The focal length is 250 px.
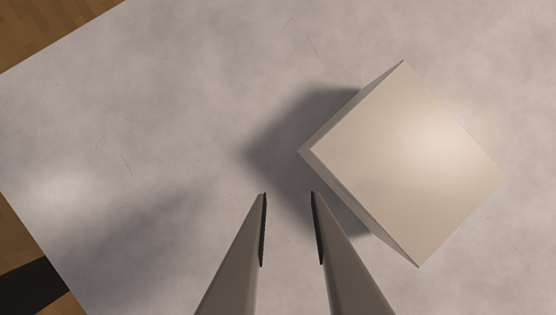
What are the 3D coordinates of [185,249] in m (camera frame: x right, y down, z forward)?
(-0.073, 0.073, 0.206)

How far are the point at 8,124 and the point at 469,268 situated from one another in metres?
0.39

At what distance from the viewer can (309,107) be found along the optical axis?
0.21 metres

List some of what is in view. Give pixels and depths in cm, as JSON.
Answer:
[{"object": "box", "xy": [403, 164], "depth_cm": 14.4}]

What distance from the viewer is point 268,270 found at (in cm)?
20.8

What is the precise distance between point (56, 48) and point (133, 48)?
57 mm

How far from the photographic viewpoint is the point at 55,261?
0.20 meters

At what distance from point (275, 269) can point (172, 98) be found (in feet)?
0.52

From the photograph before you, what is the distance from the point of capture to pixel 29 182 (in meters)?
0.20

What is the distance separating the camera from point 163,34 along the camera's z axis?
203 millimetres

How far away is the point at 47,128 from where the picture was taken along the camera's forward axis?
202 mm

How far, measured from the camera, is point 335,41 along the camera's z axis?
0.681 feet

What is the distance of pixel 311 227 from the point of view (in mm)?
208

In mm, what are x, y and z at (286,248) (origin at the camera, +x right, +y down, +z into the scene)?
(7, 74, 208)

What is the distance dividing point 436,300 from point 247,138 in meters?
0.21
